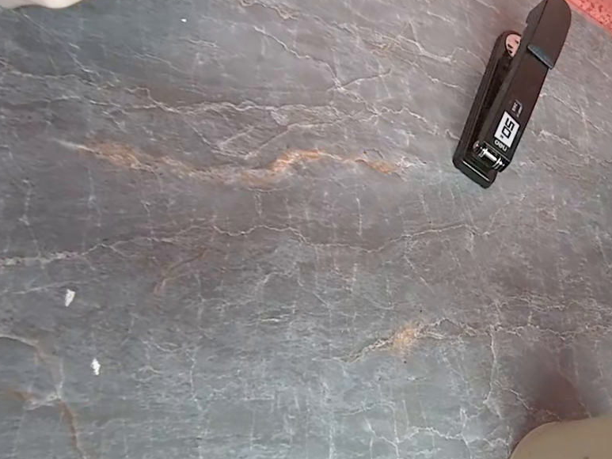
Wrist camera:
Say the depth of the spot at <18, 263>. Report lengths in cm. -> 25.6
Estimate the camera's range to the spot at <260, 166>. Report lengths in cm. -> 30.5
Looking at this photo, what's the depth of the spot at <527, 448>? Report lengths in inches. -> 11.3
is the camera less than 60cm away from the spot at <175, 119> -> yes
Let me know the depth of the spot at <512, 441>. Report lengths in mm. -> 298
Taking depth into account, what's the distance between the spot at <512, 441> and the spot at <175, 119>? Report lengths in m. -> 0.248
